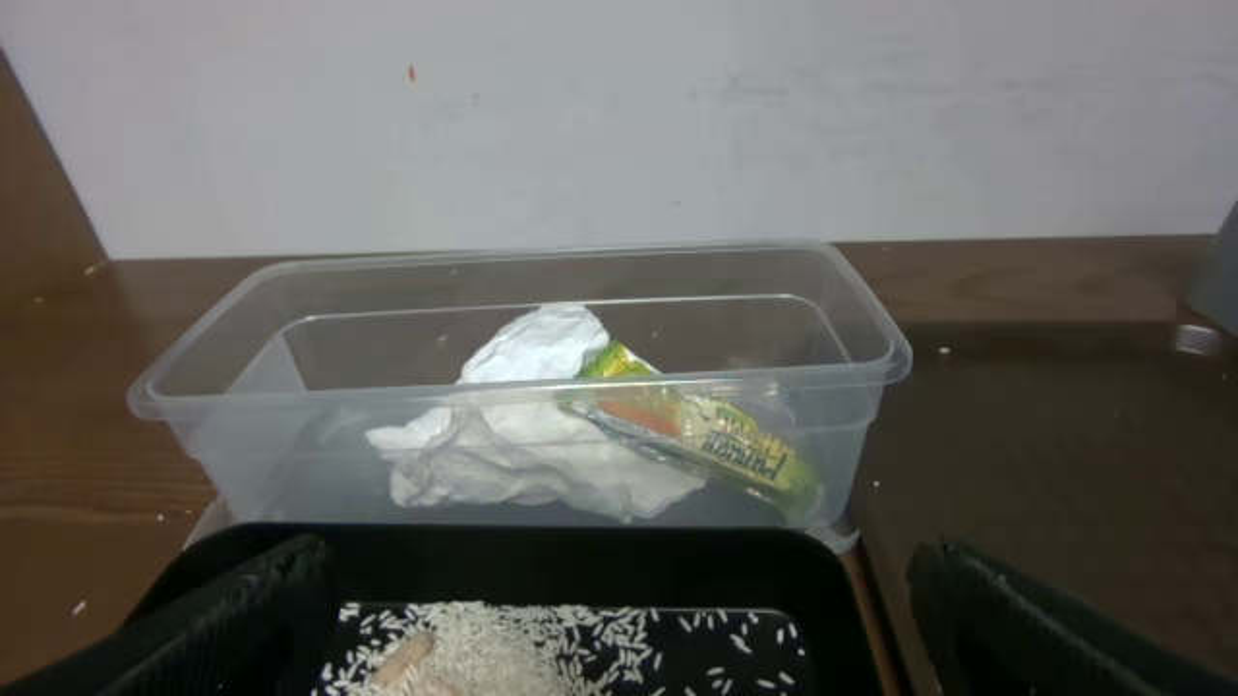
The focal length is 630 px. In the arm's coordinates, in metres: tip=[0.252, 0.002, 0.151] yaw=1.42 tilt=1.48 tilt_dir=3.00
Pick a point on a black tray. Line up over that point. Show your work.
Black tray: pixel (741, 571)
Where the gripper would land: below the picture
Offset right in the picture ≈ 0.047 m
Offset up in the picture ≈ 0.111 m
Picture right, in the arm's axes = (cos(yaw), sin(yaw)) = (cos(1.42), sin(1.42)) = (0.150, 0.989)
Picture up, in the arm's axes = (-sin(yaw), cos(yaw)) = (-0.989, 0.150)
Move = offset right × picture right + offset up × picture up = 0.047 × (0.150, 0.989) + 0.111 × (-0.989, 0.150) = (-0.103, 0.063) m
Target = tip + move = (0.252, 0.002) + (-0.103, 0.063) = (0.149, 0.065) m
Length of the move = √((-0.103)² + 0.063²) = 0.121 m
Lined up to begin with (within 0.02 m)? 0.121 ≥ 0.02, so no
